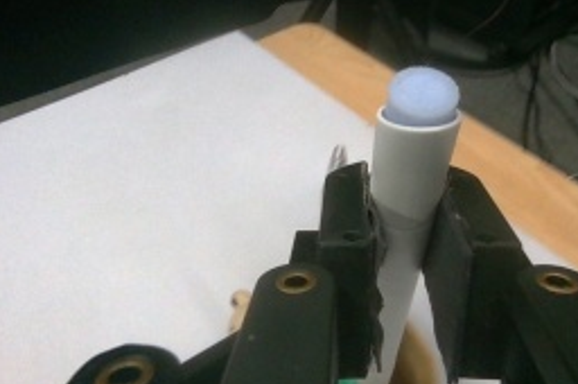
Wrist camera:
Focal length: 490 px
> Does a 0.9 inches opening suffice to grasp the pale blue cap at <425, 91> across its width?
Yes.
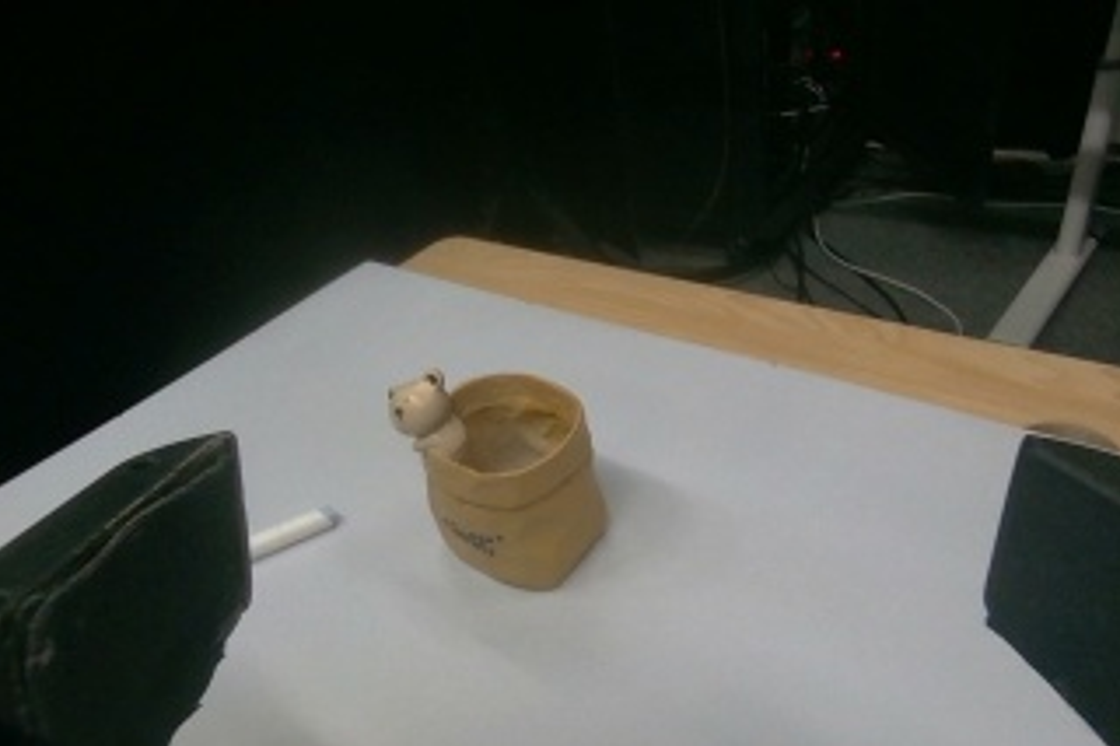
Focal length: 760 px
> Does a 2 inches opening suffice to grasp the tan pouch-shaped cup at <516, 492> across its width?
No.
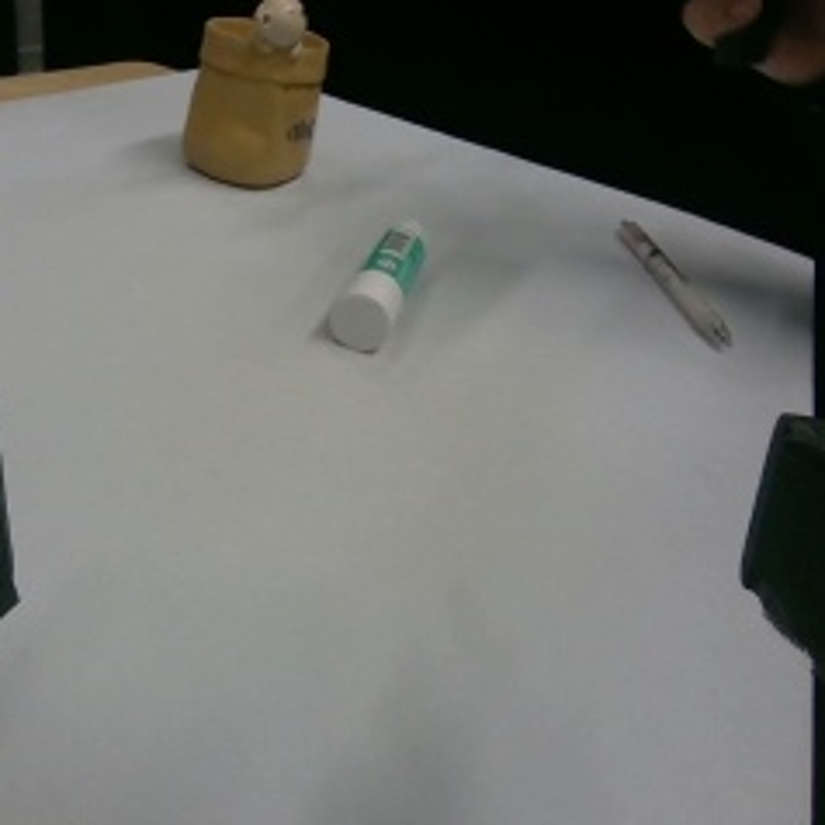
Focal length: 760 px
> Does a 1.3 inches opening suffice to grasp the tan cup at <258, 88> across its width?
No.
